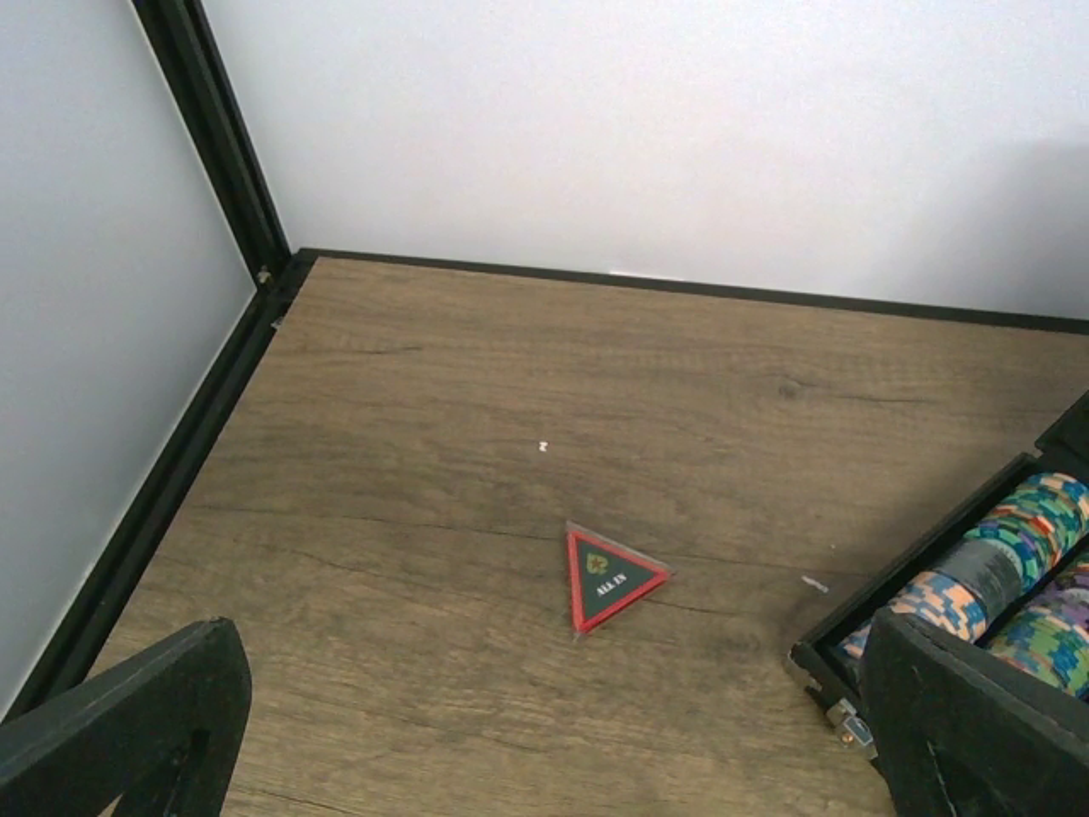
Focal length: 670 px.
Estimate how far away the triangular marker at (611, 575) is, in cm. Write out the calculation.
Physical span ≈ 5.6 cm
Edges: (571, 578), (669, 571)
Apparent span = √((669 − 571)² + (578 − 571)²) = 98 px
Distance = focal length × physical span ÷ apparent span = 670 × 5.6 ÷ 98 = 38.3 cm
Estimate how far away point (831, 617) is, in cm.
33.2
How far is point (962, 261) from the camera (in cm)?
51.3
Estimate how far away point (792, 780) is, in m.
0.316
